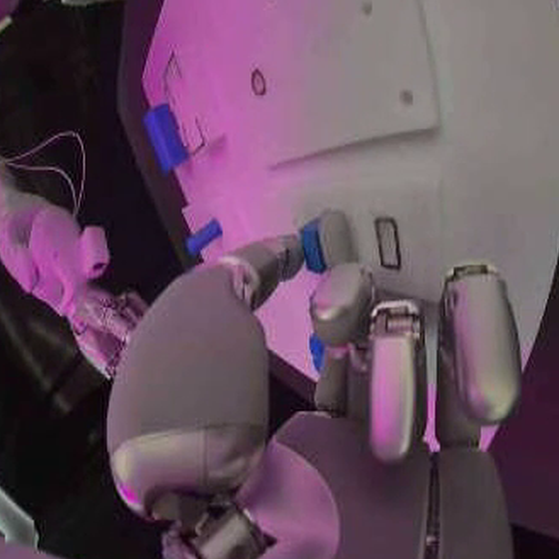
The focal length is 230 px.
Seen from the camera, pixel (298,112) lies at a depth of 11 cm.
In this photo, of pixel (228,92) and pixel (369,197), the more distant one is pixel (228,92).
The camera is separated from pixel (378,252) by 11 cm.
